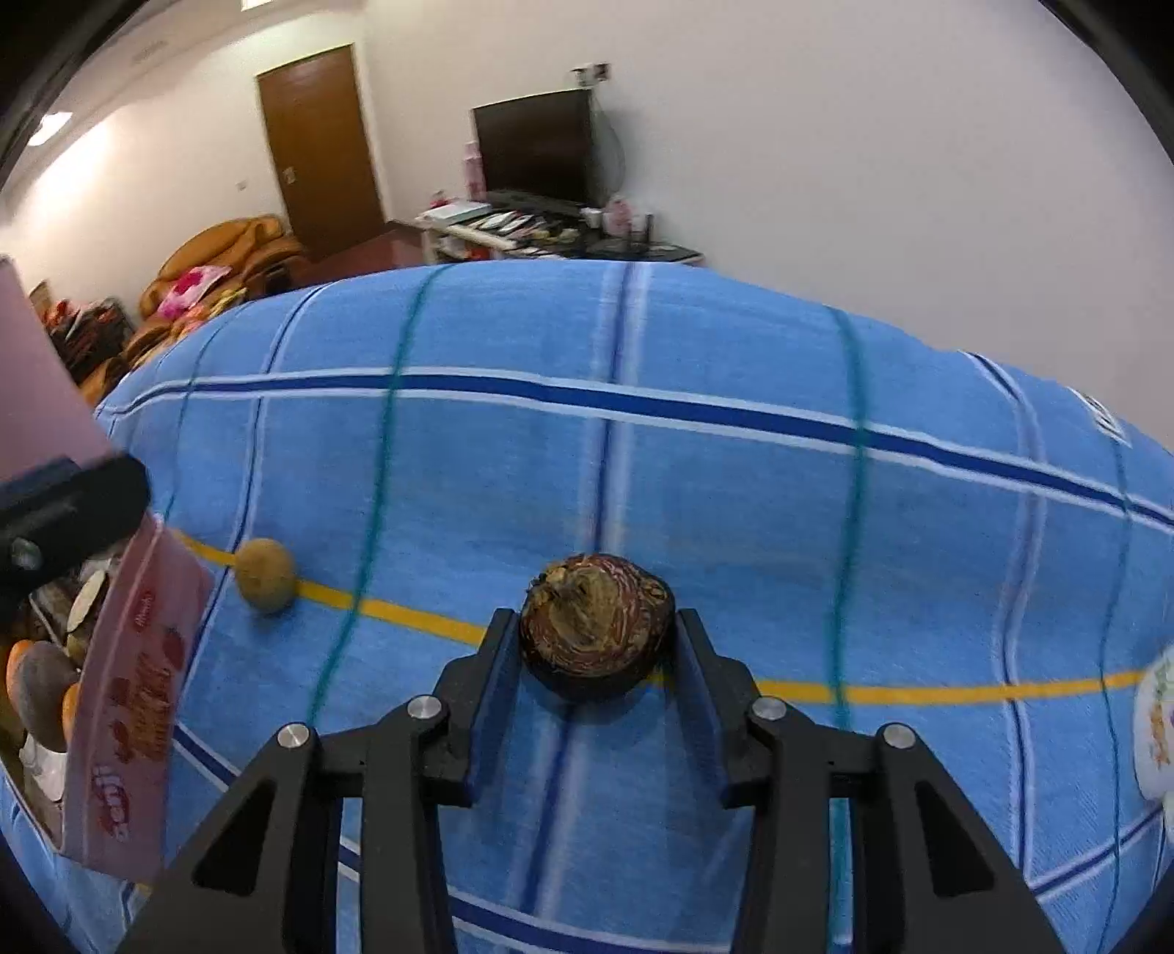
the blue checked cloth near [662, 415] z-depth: 13 cm
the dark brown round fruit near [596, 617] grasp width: 4 cm
